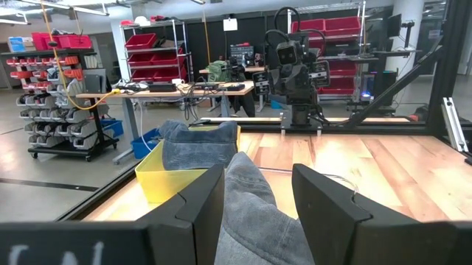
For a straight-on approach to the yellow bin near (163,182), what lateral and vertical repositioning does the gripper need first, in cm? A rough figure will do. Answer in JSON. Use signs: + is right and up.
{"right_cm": -14, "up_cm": -17}
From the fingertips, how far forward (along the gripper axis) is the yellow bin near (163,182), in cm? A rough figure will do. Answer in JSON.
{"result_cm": 26}
